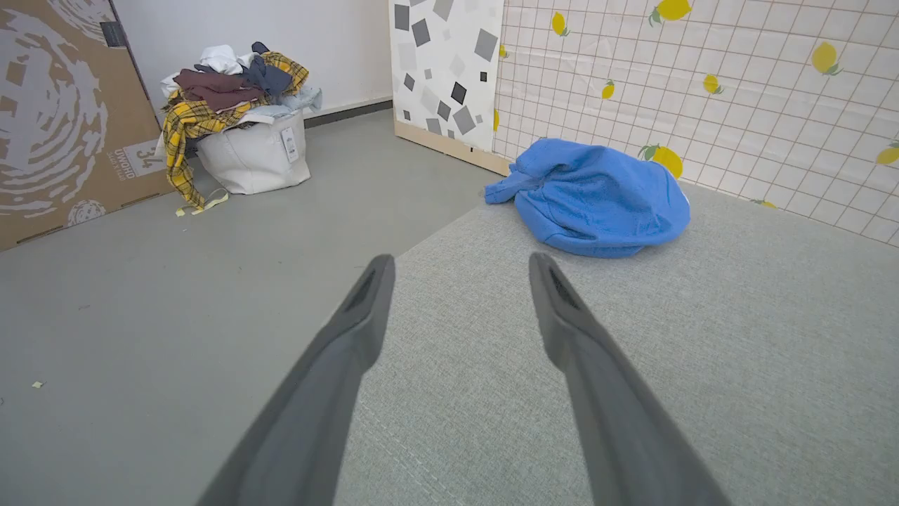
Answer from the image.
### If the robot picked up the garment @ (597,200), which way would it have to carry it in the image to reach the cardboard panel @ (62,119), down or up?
up

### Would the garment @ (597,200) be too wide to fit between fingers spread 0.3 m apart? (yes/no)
No

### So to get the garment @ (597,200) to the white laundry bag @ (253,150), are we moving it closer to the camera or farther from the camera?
farther

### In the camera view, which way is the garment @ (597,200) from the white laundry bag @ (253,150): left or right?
right

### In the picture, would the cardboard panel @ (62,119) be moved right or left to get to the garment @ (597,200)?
right

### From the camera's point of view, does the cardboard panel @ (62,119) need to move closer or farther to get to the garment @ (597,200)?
closer

